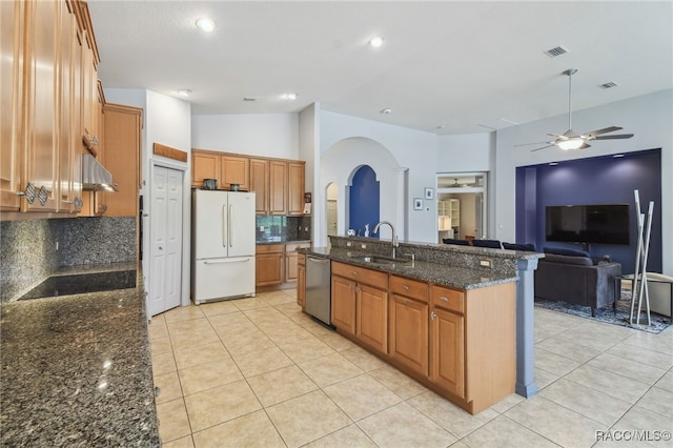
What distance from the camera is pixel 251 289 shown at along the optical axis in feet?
17.2

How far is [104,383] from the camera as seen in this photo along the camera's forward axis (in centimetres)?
90

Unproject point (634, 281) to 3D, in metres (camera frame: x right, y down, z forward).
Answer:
(3.87, 0.74, 4.08)

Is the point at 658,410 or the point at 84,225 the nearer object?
the point at 658,410

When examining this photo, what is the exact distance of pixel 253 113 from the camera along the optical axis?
5.69 meters

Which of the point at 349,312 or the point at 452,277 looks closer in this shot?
the point at 452,277

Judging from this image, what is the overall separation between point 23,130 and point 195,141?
4.85 meters

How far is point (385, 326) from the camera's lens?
2.86 m

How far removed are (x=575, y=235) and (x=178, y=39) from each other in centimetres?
787

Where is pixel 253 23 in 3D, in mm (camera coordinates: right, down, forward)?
(-765, -1857, 2912)

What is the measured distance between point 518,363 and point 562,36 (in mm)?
3635

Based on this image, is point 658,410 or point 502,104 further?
point 502,104

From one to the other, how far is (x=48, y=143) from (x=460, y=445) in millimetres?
2495

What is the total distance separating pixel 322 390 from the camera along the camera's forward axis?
2504mm

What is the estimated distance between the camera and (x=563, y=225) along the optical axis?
691 cm

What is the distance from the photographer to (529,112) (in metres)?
6.29

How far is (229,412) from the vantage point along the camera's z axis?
2.23 meters

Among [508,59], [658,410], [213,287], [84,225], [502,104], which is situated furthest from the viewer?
[502,104]

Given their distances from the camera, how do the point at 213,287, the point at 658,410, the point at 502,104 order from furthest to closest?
the point at 502,104, the point at 213,287, the point at 658,410

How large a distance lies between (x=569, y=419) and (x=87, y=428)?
2751 mm

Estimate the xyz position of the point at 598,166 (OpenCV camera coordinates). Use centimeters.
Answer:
(546, -119, 654)

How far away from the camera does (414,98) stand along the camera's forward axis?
5.54 metres

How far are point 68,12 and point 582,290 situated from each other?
222 inches
